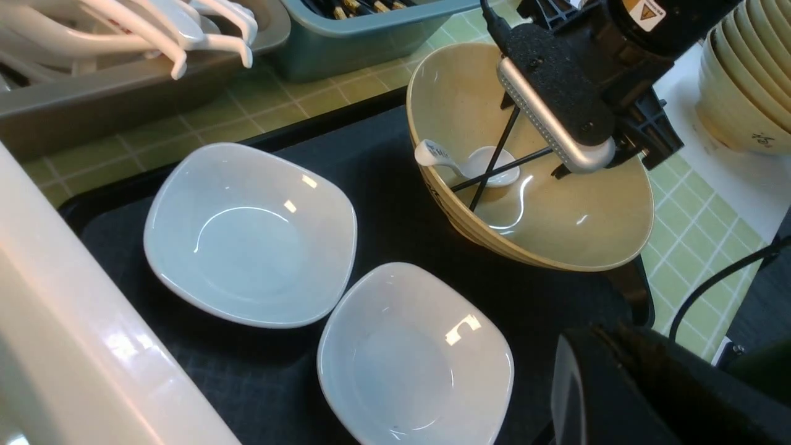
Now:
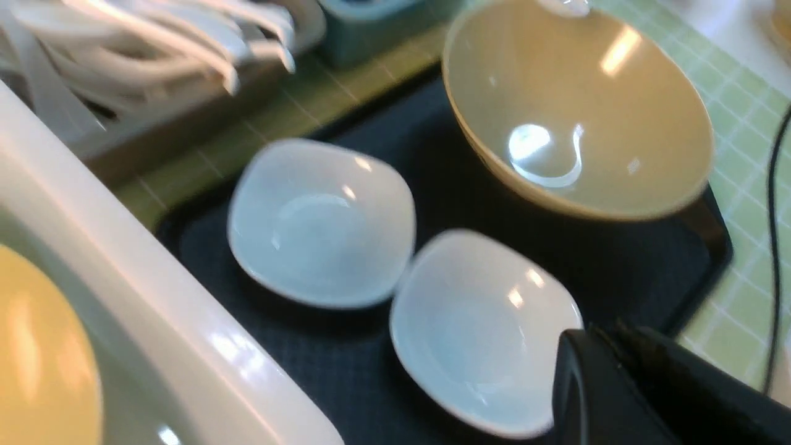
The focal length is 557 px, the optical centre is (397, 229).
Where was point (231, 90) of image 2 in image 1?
[175, 74]
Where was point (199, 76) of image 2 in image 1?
[139, 56]
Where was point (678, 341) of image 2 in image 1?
hidden
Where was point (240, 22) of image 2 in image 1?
[200, 9]
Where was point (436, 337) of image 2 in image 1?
[365, 372]
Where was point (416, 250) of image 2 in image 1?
[355, 276]
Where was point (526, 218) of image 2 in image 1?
[466, 259]
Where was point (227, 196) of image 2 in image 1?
[151, 192]
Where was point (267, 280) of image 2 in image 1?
[185, 289]
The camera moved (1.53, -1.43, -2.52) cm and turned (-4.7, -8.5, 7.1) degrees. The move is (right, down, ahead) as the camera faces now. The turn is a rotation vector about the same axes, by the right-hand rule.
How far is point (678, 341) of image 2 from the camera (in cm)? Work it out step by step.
Same point in image 1: hidden, so can't triangulate
Estimated depth ~ 43.9 cm
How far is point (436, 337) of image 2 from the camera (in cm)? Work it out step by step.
Same point in image 1: (365, 372)
Lens distortion: small
Corrected for the turn = (365, 372) rotated by (4.7, 8.5, -7.1) degrees = (462, 322)
Disparity in x = 462 - 436 = 26 px
Pixels from centre = 462 - 397 = 65 px
Depth = (focal length * move right - pixels from centre * move ahead) / disparity = (557 * 1.53 - 65 * (-2.52)) / 26 = (852.21 - (-163.8)) / 26 = 1016.01 / 26 = 39.1 cm
